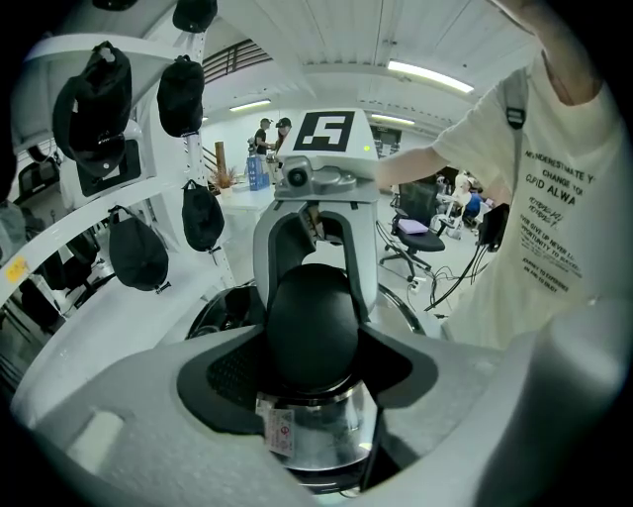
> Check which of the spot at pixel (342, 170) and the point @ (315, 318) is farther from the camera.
The spot at pixel (342, 170)
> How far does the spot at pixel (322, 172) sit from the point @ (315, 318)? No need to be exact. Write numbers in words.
Twelve centimetres
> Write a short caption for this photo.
Wrist-camera view of a busy workshop
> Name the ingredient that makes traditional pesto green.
Basil
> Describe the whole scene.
A fisheye view shows a bright indoor workspace with pale gripper-like hardware in the foreground and a marker panel in the middle. Black drawstring-style bags hang from white shelving on the left, and a person in a printed white T-shirt stands on the right. Farther back are two more people, an office chair and ceiling lights.
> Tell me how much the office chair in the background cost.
The photo can't show what the chair cost.
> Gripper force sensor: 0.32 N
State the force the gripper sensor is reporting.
0.32 N
